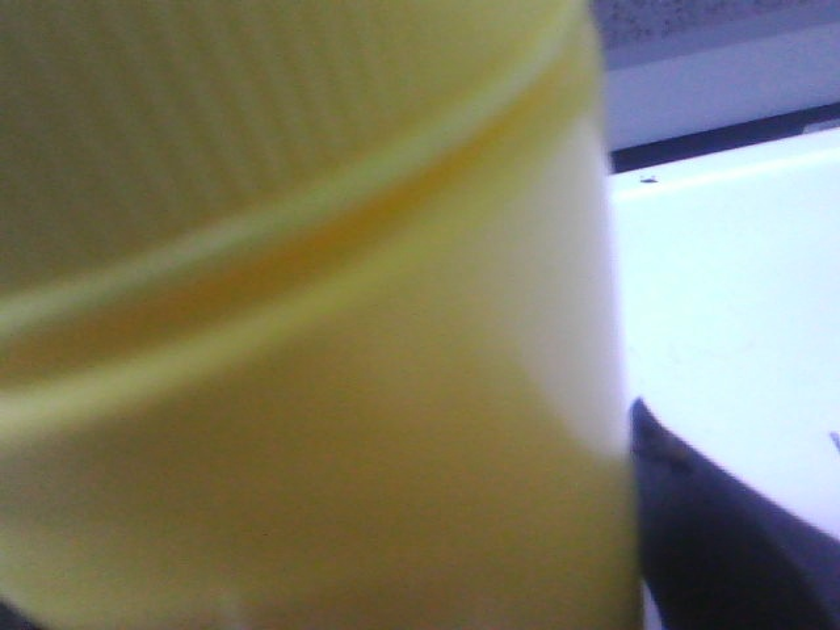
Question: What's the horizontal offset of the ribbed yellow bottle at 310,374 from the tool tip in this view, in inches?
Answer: Left by 0.9 inches.

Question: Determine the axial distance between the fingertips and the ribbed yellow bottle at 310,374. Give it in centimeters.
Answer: 0.6 centimeters.

